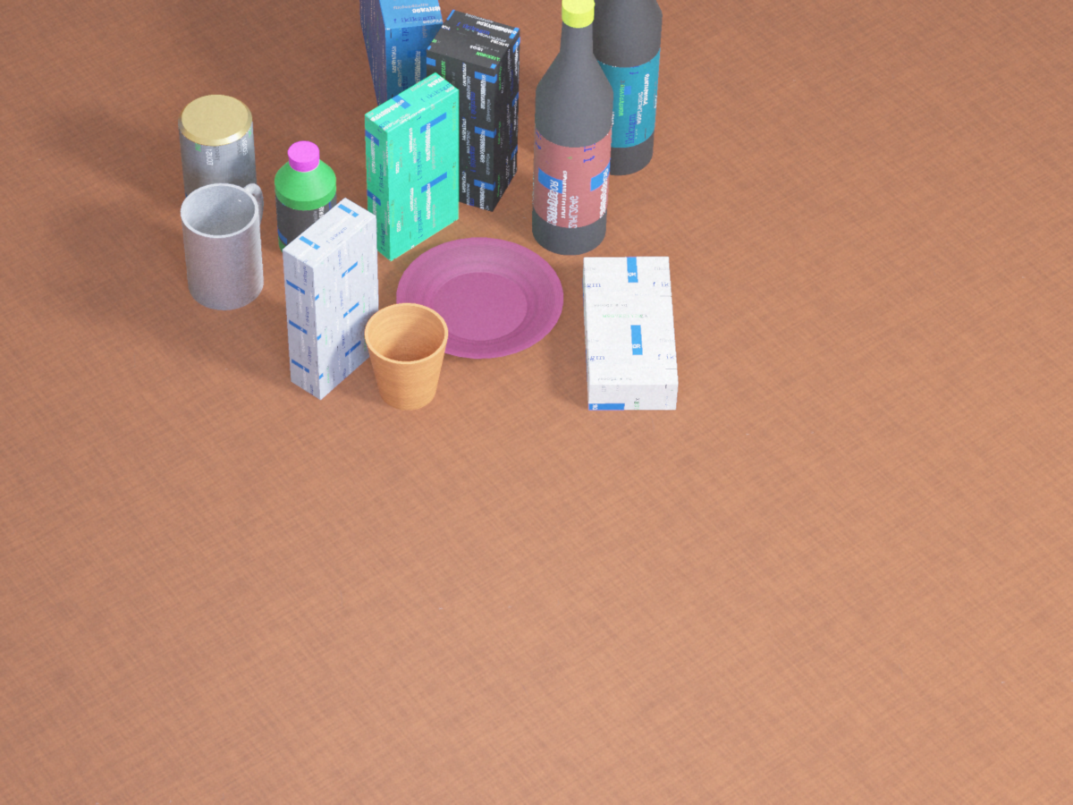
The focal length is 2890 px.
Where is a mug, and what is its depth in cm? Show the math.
Location: (223, 244)
Edge pixels: (222, 183), (222, 309)
Size in pixels = 309 - 183 = 126 px
Physical size ~ 12.5 cm
Distance = focal length * physical size / size in pixels = 2890 * 12.5 / 126 = 286.7 cm
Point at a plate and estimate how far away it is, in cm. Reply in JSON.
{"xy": [485, 295], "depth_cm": 288.3}
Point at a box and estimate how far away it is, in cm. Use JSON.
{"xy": [331, 297], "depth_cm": 270.8}
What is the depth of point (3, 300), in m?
2.87
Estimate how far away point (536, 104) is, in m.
2.81
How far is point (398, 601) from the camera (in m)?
2.63
